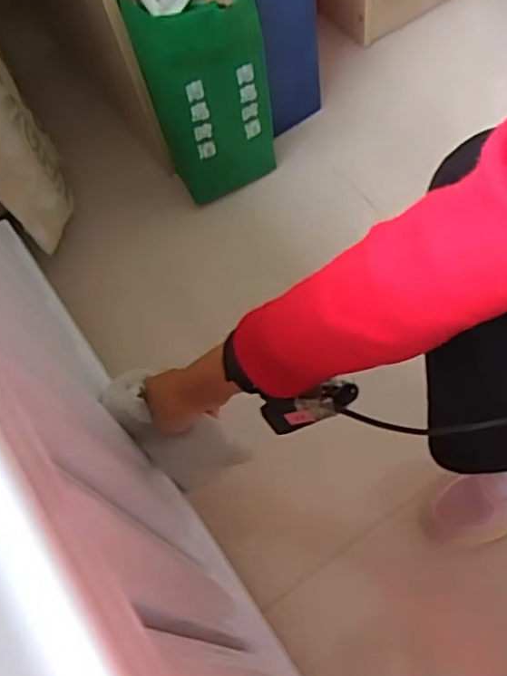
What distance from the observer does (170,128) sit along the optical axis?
2.868 feet

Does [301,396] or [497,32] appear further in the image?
[497,32]

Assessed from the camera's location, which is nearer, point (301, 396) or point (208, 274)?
point (301, 396)

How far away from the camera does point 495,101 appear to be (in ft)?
3.852

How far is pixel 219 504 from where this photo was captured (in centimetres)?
88.8

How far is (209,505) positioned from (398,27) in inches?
34.41

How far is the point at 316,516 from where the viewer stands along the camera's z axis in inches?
39.59

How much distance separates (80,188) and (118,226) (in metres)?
0.072

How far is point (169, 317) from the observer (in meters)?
0.983

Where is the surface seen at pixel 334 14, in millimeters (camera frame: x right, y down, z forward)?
(140, -541, 1086)

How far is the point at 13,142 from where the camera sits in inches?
33.12

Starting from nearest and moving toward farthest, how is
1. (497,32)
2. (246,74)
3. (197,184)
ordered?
(246,74), (197,184), (497,32)

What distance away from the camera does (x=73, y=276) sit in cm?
95.6

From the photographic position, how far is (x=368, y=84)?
1121 millimetres

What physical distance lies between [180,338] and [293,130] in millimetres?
387

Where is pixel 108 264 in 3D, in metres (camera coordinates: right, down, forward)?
(-0.205, -0.107, 0.977)

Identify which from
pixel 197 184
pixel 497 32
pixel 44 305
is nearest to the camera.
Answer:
pixel 44 305

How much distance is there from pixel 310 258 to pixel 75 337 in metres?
0.406

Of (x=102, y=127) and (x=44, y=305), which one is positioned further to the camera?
(x=102, y=127)

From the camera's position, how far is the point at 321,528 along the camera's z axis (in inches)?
39.81

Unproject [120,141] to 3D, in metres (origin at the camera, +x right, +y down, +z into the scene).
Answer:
(-0.185, -0.282, 0.968)

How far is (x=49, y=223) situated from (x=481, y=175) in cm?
76.4

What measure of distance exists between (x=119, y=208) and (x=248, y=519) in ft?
1.616
